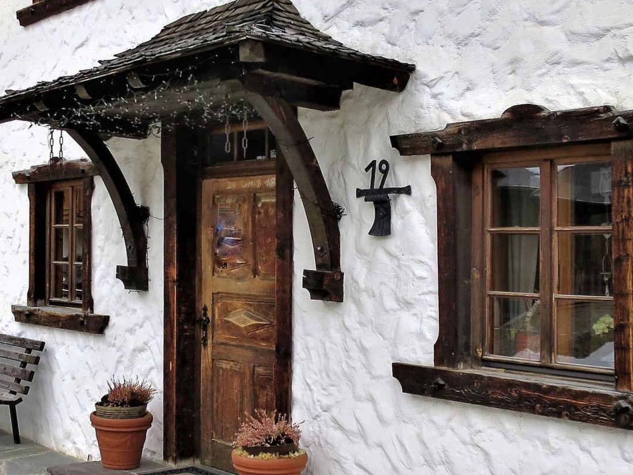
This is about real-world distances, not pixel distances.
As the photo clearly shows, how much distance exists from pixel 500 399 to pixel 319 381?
1.25 m

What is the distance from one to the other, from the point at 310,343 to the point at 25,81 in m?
4.16

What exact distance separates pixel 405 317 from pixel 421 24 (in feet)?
4.92

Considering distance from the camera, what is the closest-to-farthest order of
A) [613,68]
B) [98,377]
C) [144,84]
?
[613,68], [144,84], [98,377]

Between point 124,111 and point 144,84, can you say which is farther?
point 124,111

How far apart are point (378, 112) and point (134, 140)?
247cm

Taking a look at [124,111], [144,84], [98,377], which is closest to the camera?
[144,84]

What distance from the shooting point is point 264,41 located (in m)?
3.99

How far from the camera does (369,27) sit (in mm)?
4814

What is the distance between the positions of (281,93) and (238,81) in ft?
0.81

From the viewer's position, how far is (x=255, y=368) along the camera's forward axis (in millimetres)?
5634

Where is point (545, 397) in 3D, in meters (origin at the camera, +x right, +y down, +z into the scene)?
(1.00, 0.71, 3.92)

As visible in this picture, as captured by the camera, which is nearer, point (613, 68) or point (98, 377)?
point (613, 68)

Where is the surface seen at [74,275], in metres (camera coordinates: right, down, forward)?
(-2.07, 0.33, 7.38)

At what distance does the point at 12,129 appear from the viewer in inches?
312

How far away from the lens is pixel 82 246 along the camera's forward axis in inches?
286

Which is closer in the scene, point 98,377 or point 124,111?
point 124,111

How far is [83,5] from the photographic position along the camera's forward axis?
701 cm

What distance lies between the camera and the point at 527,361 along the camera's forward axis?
13.6 feet

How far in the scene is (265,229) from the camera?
18.4 ft

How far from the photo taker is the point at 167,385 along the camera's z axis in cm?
611

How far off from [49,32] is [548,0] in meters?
4.78

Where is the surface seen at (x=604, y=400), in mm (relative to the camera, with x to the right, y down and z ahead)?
(1193, 678, 3726)
